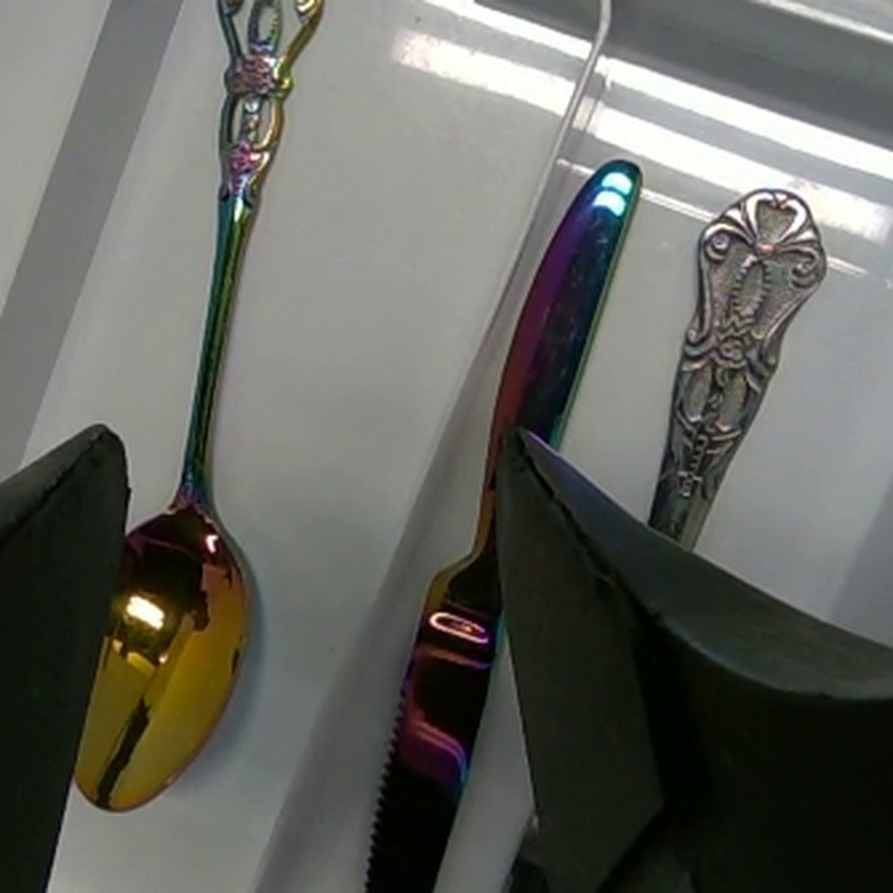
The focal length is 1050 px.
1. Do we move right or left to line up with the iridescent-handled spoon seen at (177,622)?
left
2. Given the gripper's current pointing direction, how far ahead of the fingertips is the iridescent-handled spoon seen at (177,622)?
~15 millimetres
